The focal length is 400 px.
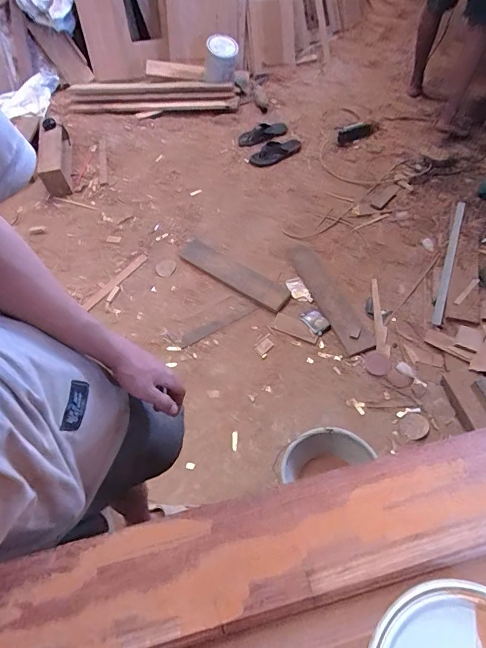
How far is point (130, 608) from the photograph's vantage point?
37.2cm

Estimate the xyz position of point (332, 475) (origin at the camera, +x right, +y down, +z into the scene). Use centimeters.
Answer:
(9.5, 16.1, 42.6)

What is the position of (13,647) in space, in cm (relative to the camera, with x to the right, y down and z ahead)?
(-20.7, 29.0, 36.0)

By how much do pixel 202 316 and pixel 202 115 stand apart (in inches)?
59.29

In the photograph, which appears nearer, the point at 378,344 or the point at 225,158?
the point at 378,344

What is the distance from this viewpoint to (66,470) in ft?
1.470

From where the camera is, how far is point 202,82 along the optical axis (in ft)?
8.090

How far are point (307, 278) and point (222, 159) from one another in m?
0.921

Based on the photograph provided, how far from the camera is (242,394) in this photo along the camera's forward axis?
141.6cm

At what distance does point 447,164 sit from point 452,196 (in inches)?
9.65

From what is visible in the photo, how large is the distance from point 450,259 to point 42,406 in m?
1.714

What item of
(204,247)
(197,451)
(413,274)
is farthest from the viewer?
(204,247)

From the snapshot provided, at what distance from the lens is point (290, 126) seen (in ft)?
7.416

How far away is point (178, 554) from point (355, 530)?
0.176 metres

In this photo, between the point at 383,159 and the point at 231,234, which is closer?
the point at 231,234

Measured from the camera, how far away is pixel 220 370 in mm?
1468

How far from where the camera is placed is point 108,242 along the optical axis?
1860mm

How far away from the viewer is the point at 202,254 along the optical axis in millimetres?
1789

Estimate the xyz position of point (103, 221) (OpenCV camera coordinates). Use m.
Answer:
(-0.680, -0.498, 1.944)

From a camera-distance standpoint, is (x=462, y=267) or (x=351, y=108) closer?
(x=462, y=267)

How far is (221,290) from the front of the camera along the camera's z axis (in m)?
1.654

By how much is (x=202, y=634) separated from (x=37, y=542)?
0.215 metres

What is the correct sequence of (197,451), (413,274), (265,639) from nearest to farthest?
(265,639), (197,451), (413,274)
